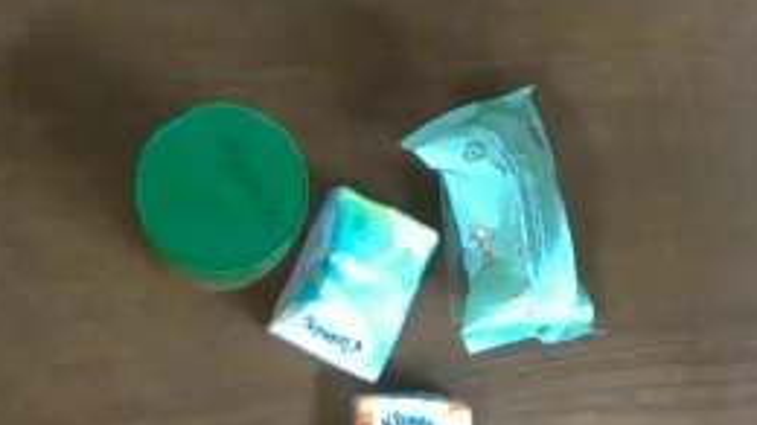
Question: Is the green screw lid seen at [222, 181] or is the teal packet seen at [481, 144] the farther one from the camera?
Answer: teal packet

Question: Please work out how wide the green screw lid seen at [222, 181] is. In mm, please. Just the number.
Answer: 65

